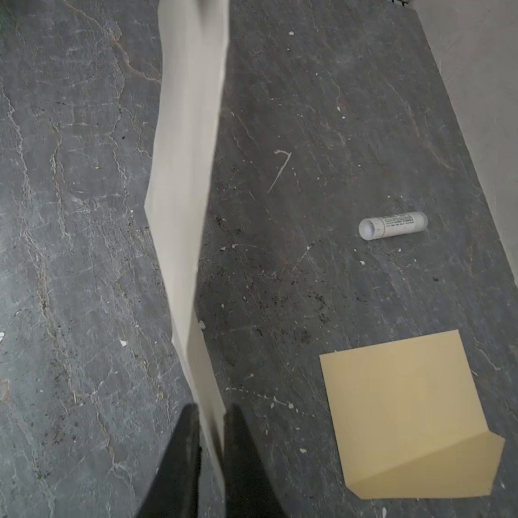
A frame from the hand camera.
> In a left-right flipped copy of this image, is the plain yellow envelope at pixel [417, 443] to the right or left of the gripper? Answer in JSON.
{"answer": "left"}
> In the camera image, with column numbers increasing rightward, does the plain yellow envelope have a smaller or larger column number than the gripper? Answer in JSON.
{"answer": "larger"}
